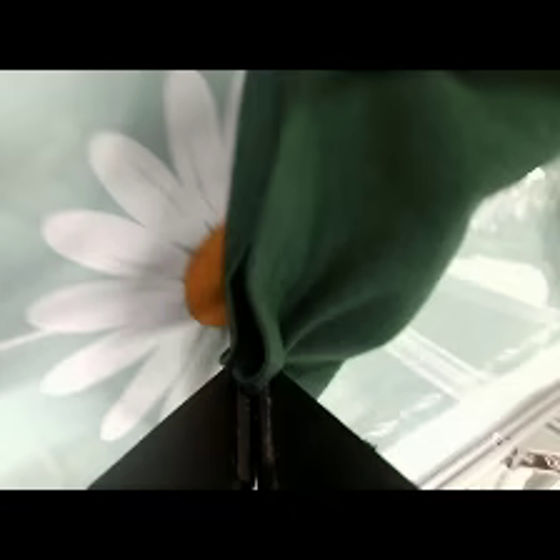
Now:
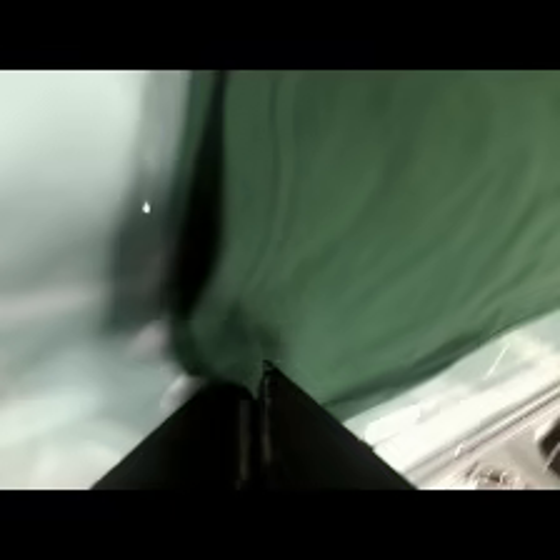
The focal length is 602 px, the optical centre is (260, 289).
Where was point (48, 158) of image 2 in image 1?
out of view
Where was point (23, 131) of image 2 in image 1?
out of view
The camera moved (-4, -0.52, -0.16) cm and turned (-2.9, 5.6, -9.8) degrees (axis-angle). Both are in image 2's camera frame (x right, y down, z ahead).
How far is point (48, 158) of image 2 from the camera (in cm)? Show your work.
Same point in image 1: out of view, so can't triangulate
Depth by eye ≈ 10.7 cm
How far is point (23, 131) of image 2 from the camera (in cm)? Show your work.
Same point in image 1: out of view, so can't triangulate
Depth by eye ≈ 10.1 cm
